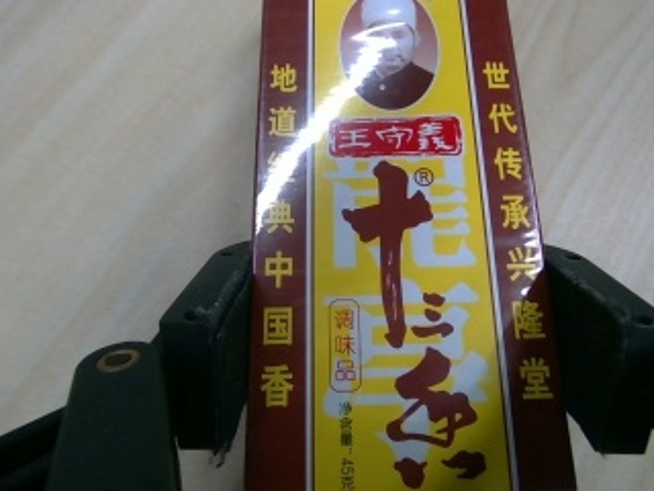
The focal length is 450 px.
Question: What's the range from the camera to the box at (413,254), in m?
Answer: 0.078 m

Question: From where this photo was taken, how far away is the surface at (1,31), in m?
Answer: 0.138 m

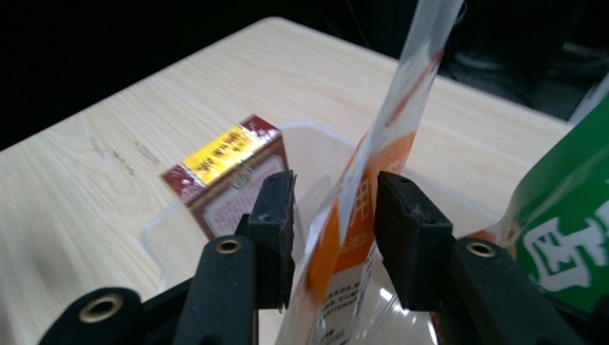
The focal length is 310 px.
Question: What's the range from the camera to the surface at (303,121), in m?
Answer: 0.356 m

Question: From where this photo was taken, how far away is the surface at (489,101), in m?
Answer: 0.352 m

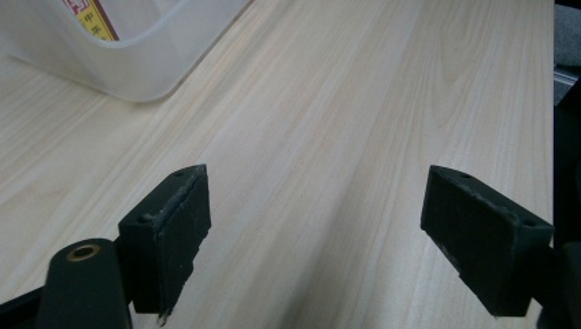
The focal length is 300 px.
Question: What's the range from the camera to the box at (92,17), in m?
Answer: 0.154 m

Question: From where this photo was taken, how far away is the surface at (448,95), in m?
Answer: 0.202 m

